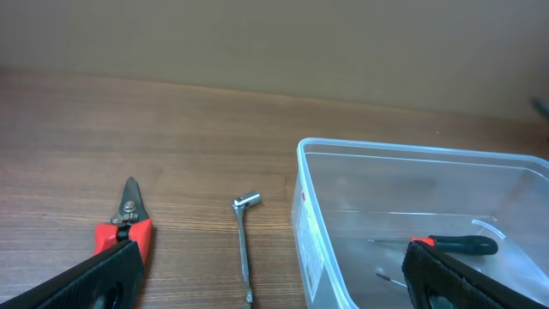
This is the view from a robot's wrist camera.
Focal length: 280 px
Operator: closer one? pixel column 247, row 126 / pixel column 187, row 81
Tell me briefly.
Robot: Closer: pixel column 247, row 126
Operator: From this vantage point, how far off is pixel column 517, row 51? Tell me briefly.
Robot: Maybe 60.3 centimetres.
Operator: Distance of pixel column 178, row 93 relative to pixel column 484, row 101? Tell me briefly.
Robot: Best guess: 71.3 centimetres.
